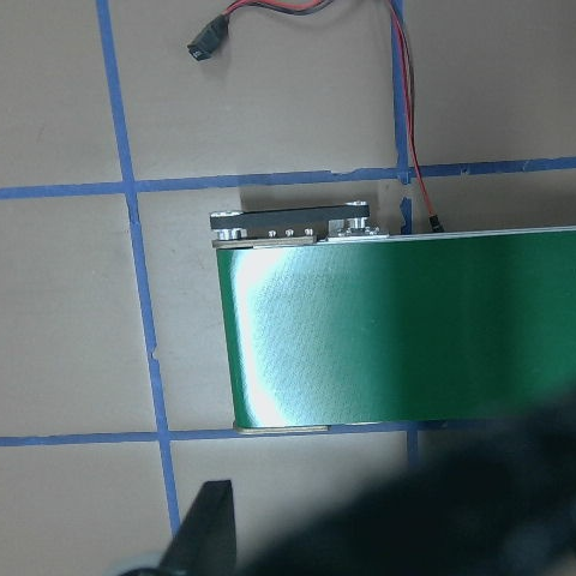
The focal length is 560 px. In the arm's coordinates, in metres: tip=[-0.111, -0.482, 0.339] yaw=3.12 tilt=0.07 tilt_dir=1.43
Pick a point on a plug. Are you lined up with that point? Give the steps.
Plug: pixel (214, 35)
Where the gripper would land: (376, 298)
Gap right in the image: about -0.125 m
Gap up in the image: about 0.205 m
Image right, in the arm's axes = (cos(yaw), sin(yaw)) = (cos(3.12), sin(3.12)) = (-1.000, 0.022)
Image up, in the arm's axes = (-sin(yaw), cos(yaw)) = (-0.022, -1.000)
Move = gap right * image right + gap up * image up = -0.125 * (-1.000, 0.022) + 0.205 * (-0.022, -1.000) = (0.120, -0.208) m
Target = tip + move = (-0.111, -0.482) + (0.120, -0.208) = (0.009, -0.690) m
Length of the move = sqrt(0.120^2 + (-0.208)^2) = 0.240 m
Lined up (within 0.02 m)? 0.240 >= 0.02, so no
